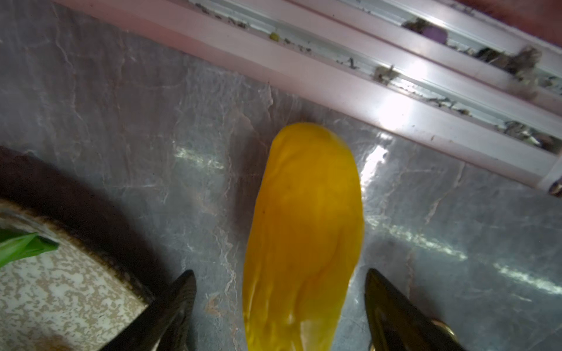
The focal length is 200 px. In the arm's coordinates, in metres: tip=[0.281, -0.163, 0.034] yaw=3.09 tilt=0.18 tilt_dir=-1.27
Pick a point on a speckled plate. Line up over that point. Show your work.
Speckled plate: pixel (71, 297)
Where the gripper would land: (281, 246)
Gap right in the image ≈ -0.135 m
Gap up in the image ≈ -0.036 m
Image right, in the arm's axes = (cos(yaw), sin(yaw)) = (cos(3.09), sin(3.09)) = (-0.999, 0.052)
Image up, in the arm's axes = (-sin(yaw), cos(yaw)) = (-0.052, -0.999)
Move = gap right × image right + gap up × image up = -0.135 × (-0.999, 0.052) + (-0.036) × (-0.052, -0.999) = (0.137, 0.029) m
Target = tip + move = (0.281, -0.163) + (0.137, 0.029) = (0.418, -0.134) m
Length of the move = √(0.137² + 0.029²) = 0.140 m
Lined up before moving (within 0.02 m)? 0.140 ≥ 0.02, so no
